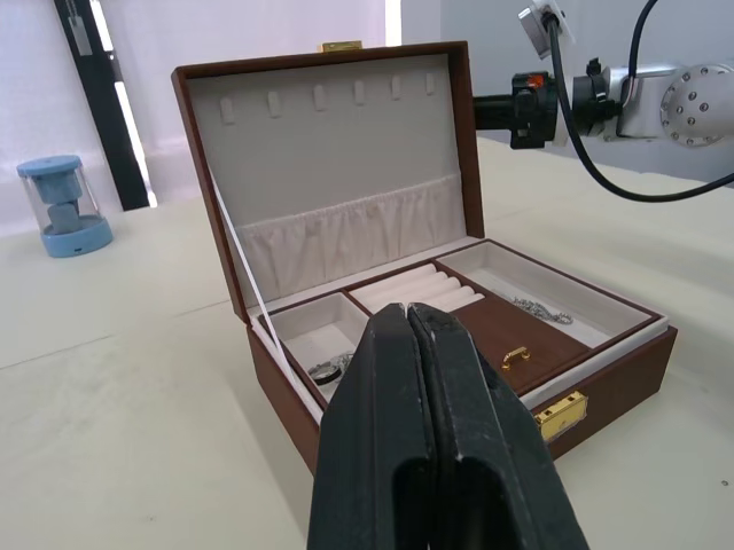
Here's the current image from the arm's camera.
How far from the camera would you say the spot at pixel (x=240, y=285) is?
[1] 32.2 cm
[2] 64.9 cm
1
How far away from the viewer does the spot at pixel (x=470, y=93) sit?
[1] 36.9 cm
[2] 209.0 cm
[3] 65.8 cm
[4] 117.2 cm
1
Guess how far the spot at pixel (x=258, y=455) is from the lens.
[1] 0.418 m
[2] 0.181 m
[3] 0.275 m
3
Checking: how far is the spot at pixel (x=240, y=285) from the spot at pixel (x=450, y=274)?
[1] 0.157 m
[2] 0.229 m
1
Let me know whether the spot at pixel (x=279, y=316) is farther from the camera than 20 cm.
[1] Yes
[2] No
1
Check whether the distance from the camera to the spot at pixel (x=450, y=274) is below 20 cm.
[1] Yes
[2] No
2
